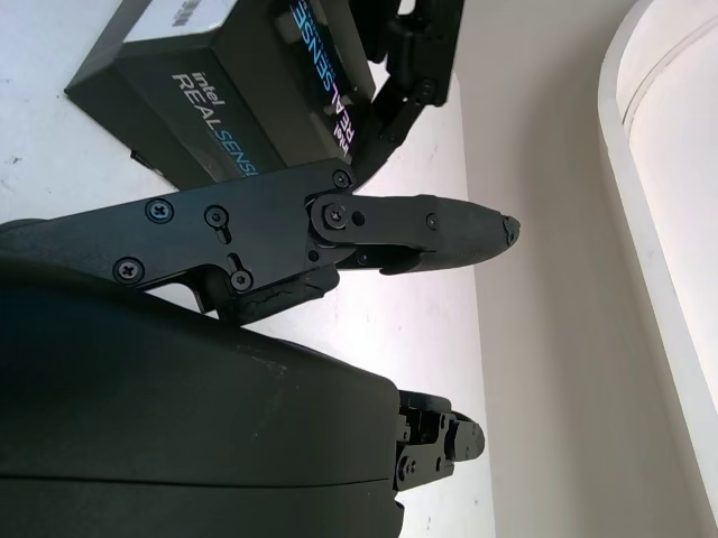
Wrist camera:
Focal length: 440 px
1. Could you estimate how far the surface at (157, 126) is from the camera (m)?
approx. 0.160 m
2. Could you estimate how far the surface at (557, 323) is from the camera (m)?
approx. 0.629 m
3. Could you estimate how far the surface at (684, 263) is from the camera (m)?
approx. 0.614 m
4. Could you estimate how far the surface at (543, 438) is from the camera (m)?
approx. 0.574 m
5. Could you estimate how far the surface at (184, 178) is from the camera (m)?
approx. 0.185 m
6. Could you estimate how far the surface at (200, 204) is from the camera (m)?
approx. 0.074 m
